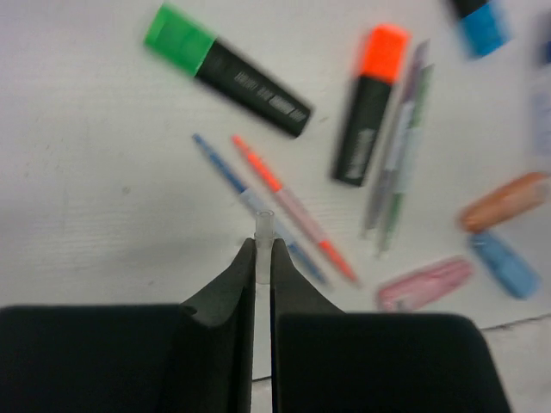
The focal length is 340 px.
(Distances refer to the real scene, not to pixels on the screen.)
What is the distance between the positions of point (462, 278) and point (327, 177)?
0.501 feet

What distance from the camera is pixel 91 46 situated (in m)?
0.185

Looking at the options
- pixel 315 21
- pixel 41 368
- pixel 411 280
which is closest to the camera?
pixel 41 368

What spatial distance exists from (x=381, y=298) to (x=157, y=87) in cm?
22.0

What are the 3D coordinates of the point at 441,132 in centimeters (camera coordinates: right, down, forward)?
(12.3, -5.8, 25.5)

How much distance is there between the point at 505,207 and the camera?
0.271 metres

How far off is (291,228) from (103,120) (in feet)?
0.440

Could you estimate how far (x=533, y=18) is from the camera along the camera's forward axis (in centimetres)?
26.1

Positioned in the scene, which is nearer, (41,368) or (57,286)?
(41,368)

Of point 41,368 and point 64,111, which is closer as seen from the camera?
point 41,368

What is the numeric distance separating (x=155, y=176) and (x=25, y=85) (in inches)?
3.21

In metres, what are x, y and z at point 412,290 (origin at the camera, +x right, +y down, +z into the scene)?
(0.107, 0.066, 0.271)

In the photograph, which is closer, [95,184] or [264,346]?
[95,184]

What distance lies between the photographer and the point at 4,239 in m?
0.189

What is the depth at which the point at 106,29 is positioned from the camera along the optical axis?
186mm

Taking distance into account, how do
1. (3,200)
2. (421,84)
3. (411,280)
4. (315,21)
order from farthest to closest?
(411,280) → (421,84) → (315,21) → (3,200)

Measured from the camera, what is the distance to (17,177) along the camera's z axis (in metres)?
0.186

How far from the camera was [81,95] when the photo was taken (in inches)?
7.39

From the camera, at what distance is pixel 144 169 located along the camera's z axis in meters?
0.203

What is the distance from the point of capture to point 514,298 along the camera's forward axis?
0.981 ft

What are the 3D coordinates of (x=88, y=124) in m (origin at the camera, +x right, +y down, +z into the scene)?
(-0.111, -0.049, 0.191)

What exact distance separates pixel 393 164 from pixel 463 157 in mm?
66

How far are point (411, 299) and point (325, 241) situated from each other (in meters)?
0.096
